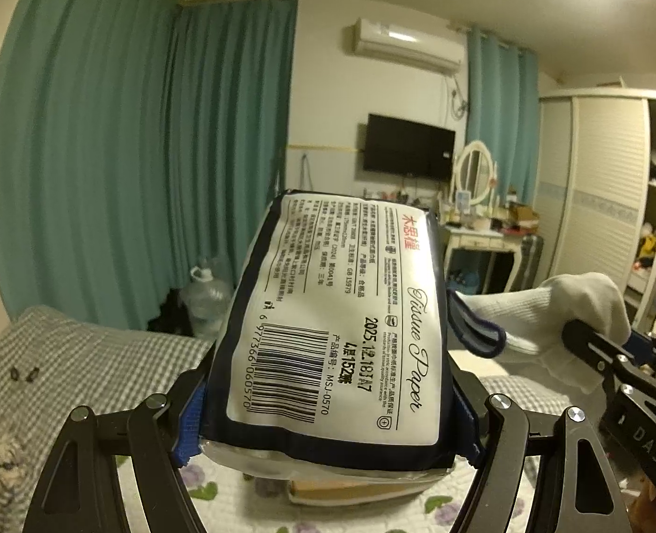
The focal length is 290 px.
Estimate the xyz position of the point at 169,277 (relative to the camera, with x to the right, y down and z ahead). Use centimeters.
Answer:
(-122.8, 8.3, 200.7)

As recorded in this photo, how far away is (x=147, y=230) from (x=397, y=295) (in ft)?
6.45

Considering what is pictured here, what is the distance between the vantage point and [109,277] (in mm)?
1186

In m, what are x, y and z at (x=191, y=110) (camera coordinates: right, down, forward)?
(-1.029, -1.181, 1.789)

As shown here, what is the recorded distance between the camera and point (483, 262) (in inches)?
93.98

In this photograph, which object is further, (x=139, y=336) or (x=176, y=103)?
(x=176, y=103)

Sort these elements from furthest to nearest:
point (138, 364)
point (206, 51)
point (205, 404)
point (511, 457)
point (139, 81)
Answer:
1. point (206, 51)
2. point (139, 81)
3. point (138, 364)
4. point (205, 404)
5. point (511, 457)

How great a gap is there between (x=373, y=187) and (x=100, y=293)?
1940mm

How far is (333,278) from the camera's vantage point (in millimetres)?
97

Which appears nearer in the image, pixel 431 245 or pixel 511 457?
pixel 511 457

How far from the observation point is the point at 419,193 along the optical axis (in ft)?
7.20

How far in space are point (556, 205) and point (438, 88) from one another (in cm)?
145.5

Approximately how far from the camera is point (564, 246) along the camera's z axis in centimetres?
187.1

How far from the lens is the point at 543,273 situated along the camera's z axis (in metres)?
2.15

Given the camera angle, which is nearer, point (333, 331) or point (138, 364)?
point (333, 331)

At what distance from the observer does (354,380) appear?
0.249 ft

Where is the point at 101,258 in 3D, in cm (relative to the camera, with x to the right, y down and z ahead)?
(-111.7, -4.0, 110.7)

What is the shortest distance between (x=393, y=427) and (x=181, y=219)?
2310 millimetres

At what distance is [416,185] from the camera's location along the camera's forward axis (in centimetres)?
216.9

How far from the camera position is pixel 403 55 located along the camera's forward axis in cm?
172.3

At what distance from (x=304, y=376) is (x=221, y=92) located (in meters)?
2.31

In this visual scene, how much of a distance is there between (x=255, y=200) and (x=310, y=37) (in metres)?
1.38

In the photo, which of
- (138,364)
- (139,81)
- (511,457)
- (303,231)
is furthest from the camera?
(139,81)
